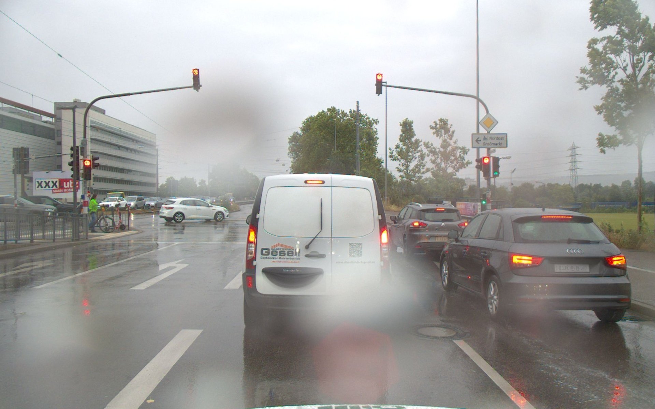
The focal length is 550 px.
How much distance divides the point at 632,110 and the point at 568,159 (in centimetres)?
573

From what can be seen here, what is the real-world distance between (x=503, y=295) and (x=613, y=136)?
13.3 metres

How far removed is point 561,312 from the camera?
6538 mm

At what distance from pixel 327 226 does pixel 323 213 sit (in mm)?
141

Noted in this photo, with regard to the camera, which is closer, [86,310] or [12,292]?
[12,292]

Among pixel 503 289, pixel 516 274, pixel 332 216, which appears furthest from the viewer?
pixel 503 289

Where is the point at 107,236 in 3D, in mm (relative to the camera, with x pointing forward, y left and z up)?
(22124, 9053, -1330)

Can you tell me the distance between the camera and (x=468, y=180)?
2381 centimetres

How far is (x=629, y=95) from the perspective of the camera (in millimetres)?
16658

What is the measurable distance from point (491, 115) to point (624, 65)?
6.87 m

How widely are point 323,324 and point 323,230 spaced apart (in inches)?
38.7

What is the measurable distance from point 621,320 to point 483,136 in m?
17.6

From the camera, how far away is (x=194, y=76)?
22.9 meters

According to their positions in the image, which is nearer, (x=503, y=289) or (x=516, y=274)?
(x=516, y=274)

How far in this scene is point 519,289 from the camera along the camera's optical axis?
6557 millimetres

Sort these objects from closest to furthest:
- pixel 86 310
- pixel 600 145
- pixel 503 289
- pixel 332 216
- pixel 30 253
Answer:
1. pixel 332 216
2. pixel 503 289
3. pixel 30 253
4. pixel 600 145
5. pixel 86 310

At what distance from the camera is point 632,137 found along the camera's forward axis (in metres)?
17.4

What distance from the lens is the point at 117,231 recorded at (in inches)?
972

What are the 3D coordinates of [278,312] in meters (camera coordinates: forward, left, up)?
(6.07, 0.59, -1.17)

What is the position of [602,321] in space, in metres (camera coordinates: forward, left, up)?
(6.71, -3.29, -1.40)

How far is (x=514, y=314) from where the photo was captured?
6.70 m

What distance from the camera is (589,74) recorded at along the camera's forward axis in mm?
17637

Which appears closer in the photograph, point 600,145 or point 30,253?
point 30,253
